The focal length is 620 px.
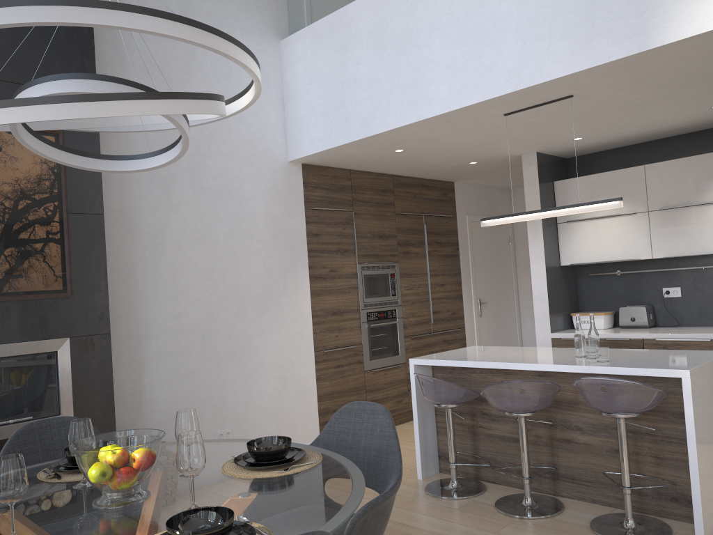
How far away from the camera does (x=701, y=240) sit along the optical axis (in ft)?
16.2

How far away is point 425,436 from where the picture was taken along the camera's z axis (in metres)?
4.40

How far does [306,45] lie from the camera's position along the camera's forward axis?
16.7 ft

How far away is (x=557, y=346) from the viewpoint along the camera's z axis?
5520 millimetres

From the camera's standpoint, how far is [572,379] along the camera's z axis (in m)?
3.74

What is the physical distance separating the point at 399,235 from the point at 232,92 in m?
2.21

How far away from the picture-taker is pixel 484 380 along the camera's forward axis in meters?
4.18

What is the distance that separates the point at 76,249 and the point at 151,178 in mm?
914

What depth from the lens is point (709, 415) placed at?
10.7 feet

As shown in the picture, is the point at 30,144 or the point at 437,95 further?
the point at 437,95

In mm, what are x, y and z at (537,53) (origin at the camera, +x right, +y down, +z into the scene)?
(1067, -1260, 3632)

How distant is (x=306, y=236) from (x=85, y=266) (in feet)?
6.81

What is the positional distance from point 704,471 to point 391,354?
20.6ft

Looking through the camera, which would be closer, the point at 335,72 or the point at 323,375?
the point at 335,72

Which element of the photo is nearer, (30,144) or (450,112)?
(30,144)

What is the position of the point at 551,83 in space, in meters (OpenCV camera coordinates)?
(1.15, -1.09, 3.65)

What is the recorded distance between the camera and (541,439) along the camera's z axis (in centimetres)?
390

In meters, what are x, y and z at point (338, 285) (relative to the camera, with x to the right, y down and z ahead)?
(-0.17, 0.17, 5.60)

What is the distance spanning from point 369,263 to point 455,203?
5.34 feet

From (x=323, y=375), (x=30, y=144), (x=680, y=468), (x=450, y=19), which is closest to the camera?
(x=30, y=144)

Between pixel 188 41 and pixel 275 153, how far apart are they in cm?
361

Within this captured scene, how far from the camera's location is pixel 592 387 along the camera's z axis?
3.22 meters

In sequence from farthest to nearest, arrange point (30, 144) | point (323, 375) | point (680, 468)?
point (323, 375) → point (680, 468) → point (30, 144)
